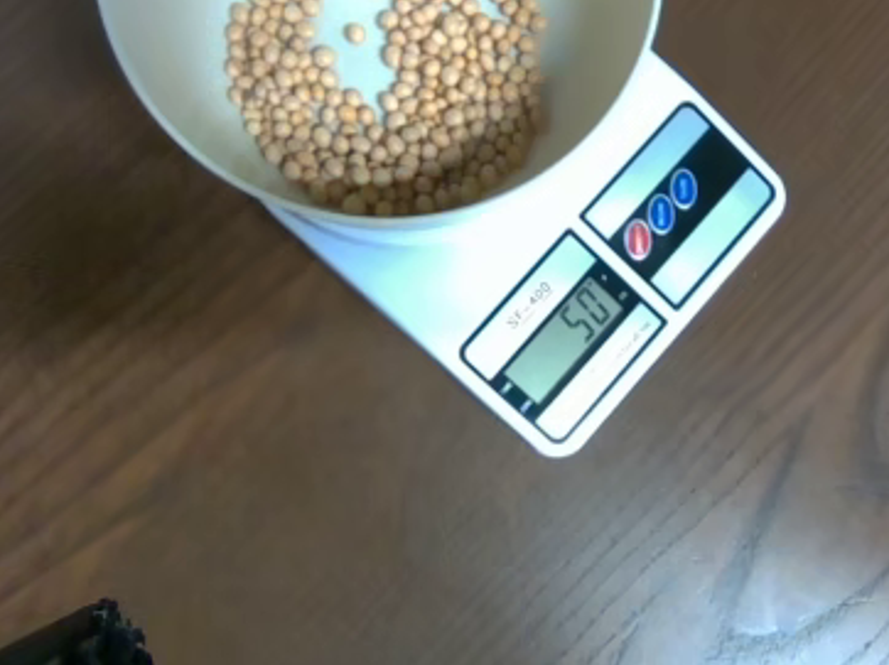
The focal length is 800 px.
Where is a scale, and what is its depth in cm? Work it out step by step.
Pixel: (551, 298)
Edges: (416, 339), (663, 63)
Apparent size = sqrt((663 - 416)^2 + (339 - 63)^2) = 370 px
Actual size: about 15.0 cm
Distance = focal length * actual size / apparent size = 800 * 15.0 / 370 = 32.4 cm
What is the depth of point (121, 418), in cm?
31.5
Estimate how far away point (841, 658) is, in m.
0.335
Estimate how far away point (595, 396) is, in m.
0.317
